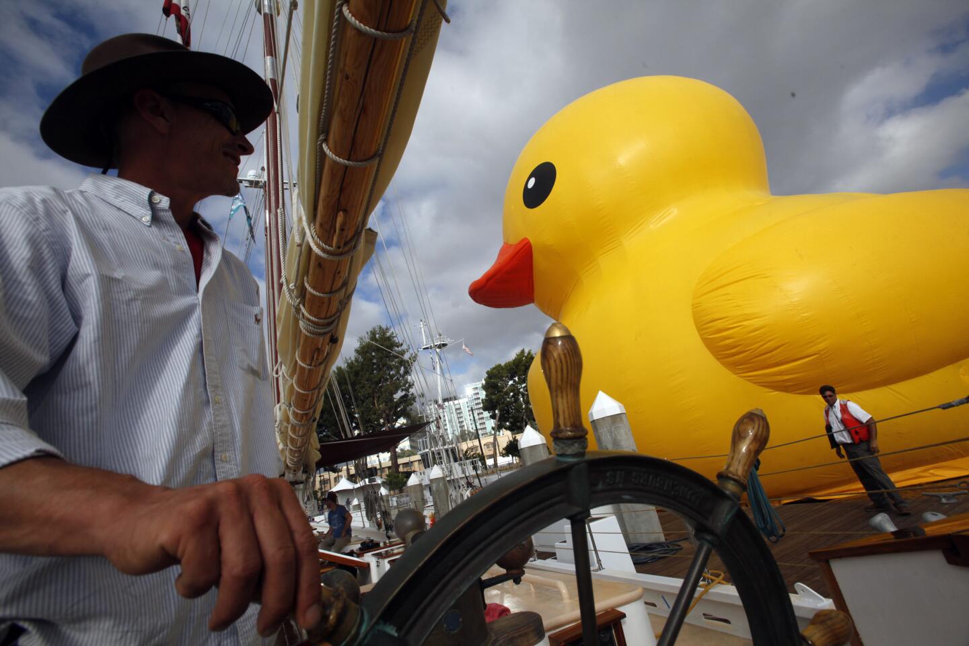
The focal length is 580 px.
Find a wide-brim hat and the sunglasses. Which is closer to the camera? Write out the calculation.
Wide-brim hat: pixel (134, 75), depth ≈ 84.6 cm
Sunglasses: pixel (212, 110), depth ≈ 95.4 cm
Depths: 84.6 < 95.4
Closer to the camera: wide-brim hat
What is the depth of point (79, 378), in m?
0.656
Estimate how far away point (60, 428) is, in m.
0.644
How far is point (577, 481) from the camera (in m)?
0.588
